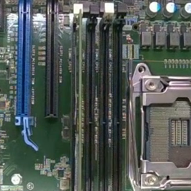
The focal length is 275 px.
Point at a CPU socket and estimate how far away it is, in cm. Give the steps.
Location: (182, 125)
Edges: (183, 77), (183, 189)
Span in pixels = 189 - 77 = 112 px
Actual span ≈ 8.3 cm
Distance from the camera = focal length · actual span / span in pixels = 275 · 8.3 / 112 = 20.4 cm
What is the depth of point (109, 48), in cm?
20.6
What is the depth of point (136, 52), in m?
0.207
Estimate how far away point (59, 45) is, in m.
0.207
